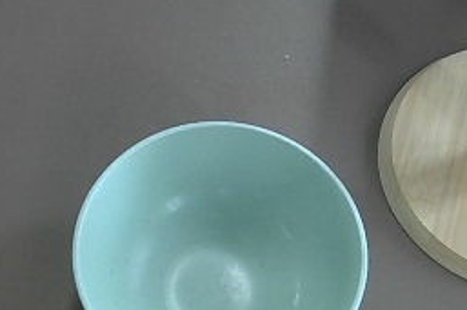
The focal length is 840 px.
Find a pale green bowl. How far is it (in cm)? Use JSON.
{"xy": [220, 251], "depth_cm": 42.8}
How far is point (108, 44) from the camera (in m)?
0.488
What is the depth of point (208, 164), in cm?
41.5
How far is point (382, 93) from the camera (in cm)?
48.4
